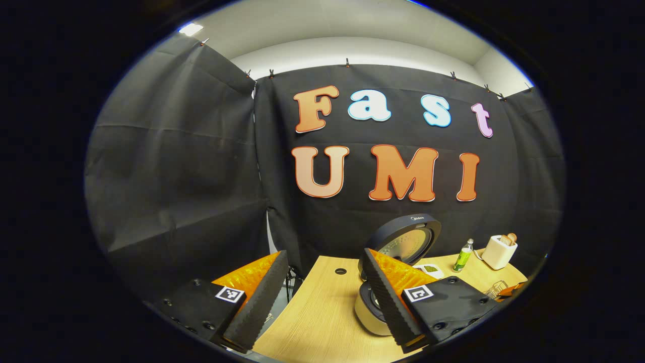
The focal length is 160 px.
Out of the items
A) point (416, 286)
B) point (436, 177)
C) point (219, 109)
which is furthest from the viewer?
point (436, 177)

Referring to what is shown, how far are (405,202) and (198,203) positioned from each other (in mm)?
968

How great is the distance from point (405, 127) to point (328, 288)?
957 millimetres

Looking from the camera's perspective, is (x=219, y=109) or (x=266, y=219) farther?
(x=266, y=219)

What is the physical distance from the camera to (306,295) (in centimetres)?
49.9

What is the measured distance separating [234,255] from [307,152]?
75.6cm

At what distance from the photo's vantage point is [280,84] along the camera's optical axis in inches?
35.05

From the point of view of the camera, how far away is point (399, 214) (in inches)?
30.50

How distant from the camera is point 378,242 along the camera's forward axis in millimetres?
320

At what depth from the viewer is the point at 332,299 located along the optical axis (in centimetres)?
47.6

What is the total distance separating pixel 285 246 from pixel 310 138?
2.749ft

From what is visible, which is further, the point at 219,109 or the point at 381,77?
the point at 381,77

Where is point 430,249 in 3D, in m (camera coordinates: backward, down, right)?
(-0.732, 0.439, 0.643)

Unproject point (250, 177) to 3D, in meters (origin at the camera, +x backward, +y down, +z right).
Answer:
(-0.882, -0.048, -0.424)

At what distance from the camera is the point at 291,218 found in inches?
41.20

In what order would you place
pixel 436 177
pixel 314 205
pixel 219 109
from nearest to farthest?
pixel 219 109
pixel 436 177
pixel 314 205

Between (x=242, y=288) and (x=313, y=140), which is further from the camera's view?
(x=313, y=140)

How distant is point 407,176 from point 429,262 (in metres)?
0.57

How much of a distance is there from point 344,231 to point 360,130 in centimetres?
64.5

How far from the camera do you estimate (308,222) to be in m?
0.99

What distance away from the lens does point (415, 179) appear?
0.73 meters

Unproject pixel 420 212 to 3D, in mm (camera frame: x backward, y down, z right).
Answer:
(-742, 168, 524)

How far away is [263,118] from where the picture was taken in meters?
0.93
